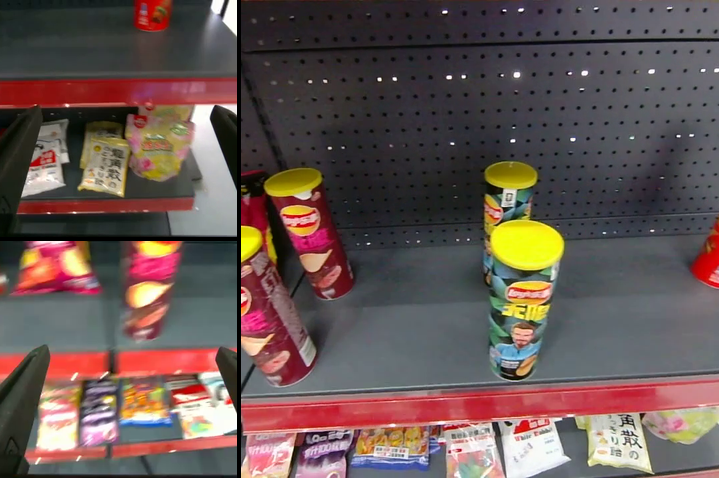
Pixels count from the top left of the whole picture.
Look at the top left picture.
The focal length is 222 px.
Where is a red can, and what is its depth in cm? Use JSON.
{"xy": [153, 13], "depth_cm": 39.4}
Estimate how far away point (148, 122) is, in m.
0.59
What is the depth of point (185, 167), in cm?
70.9
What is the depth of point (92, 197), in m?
0.64
